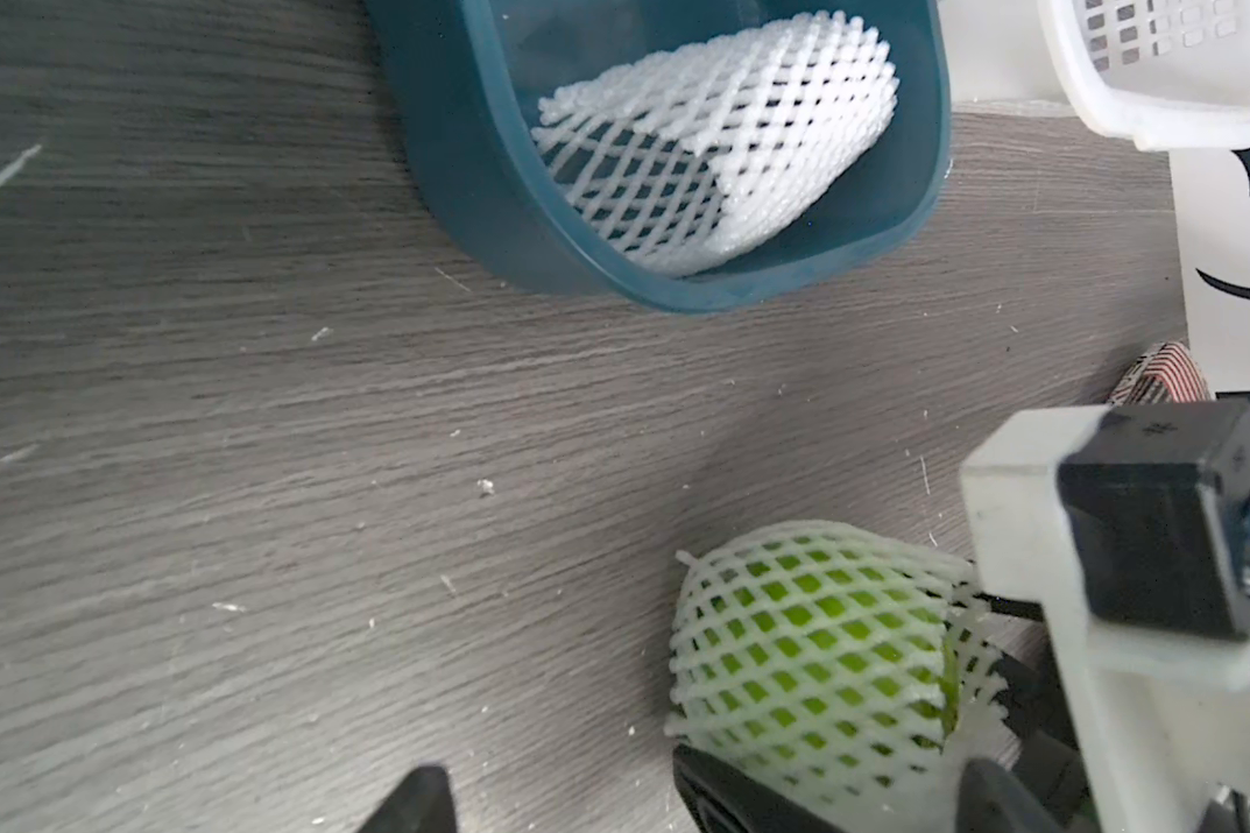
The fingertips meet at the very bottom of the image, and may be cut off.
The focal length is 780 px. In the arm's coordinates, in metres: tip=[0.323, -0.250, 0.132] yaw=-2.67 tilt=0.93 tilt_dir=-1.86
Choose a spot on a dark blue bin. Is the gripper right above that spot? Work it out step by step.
Dark blue bin: at (470, 61)
Going straight down, the gripper lands at: (354, 665)
Offset right in the picture ≈ -0.011 m (as if seen from straight overhead; perspective puts the point's pixel right of the landing spot)
Offset up in the picture ≈ 0.107 m
Picture right, in the arm's axes = (cos(yaw), sin(yaw)) = (cos(-2.67), sin(-2.67)) = (-0.891, -0.454)
Picture up, in the arm's axes = (-sin(yaw), cos(yaw)) = (0.454, -0.891)
Move = offset right × picture right + offset up × picture up = -0.011 × (-0.891, -0.454) + 0.107 × (0.454, -0.891) = (0.058, -0.090) m
Target = tip + move = (0.323, -0.250) + (0.058, -0.090) = (0.381, -0.340) m
Length of the move = √(0.058² + (-0.090)²) = 0.107 m
Lined up (within 0.02 m)? 0.107 ≥ 0.02, so no
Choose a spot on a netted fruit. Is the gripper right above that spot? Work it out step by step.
Netted fruit: at (813, 649)
Going straight down, the gripper lands at: (354, 665)
Offset right in the picture ≈ 0.097 m
Offset up in the picture ≈ -0.001 m
Picture right, in the arm's axes = (cos(yaw), sin(yaw)) = (cos(-2.67), sin(-2.67)) = (-0.891, -0.454)
Picture up, in the arm's axes = (-sin(yaw), cos(yaw)) = (0.454, -0.891)
Move = offset right × picture right + offset up × picture up = 0.097 × (-0.891, -0.454) + (-0.001) × (0.454, -0.891) = (-0.087, -0.043) m
Target = tip + move = (0.323, -0.250) + (-0.087, -0.043) = (0.236, -0.293) m
Length of the move = √((-0.087)² + (-0.043)²) = 0.097 m
Lined up (within 0.02 m)? 0.097 ≥ 0.02, so no
